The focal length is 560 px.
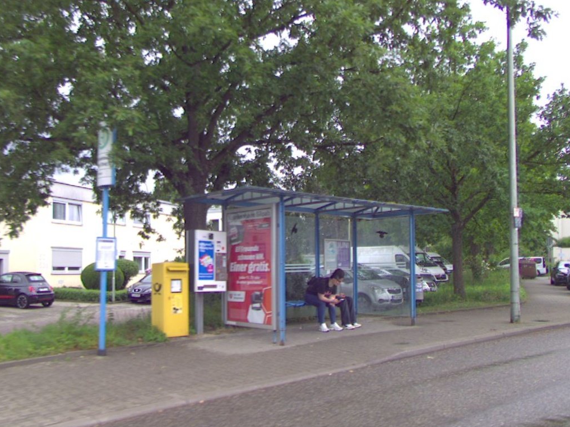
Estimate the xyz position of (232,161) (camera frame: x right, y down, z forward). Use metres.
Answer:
(-1.50, -1.40, 15.70)

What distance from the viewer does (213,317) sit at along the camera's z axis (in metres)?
10.6

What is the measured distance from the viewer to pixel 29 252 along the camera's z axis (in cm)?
2711

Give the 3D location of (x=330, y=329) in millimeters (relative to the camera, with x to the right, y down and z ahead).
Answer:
(824, 2090, 10495)

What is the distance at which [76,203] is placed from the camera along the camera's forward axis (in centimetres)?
3022

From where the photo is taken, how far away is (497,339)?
32.2 ft

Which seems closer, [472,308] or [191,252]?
[191,252]

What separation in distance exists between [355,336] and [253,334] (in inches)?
69.2

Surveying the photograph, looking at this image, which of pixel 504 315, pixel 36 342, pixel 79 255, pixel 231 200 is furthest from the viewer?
pixel 79 255

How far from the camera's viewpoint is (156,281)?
9068mm

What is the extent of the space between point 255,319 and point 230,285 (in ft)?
2.78

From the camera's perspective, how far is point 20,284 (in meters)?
21.8

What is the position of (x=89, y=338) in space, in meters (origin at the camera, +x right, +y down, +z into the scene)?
(-2.95, 1.81, 8.00)

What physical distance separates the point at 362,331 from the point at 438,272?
19436 millimetres

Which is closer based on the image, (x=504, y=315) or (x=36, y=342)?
(x=36, y=342)

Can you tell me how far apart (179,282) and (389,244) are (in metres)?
22.3

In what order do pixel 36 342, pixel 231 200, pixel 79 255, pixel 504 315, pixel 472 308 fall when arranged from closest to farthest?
pixel 36 342 → pixel 231 200 → pixel 504 315 → pixel 472 308 → pixel 79 255

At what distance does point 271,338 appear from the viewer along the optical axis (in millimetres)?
9306

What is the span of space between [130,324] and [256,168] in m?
6.72

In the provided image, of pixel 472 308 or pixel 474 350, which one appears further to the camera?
pixel 472 308

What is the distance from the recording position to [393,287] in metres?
18.3

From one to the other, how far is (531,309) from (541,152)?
19.1 feet

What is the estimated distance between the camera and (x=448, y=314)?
1368cm
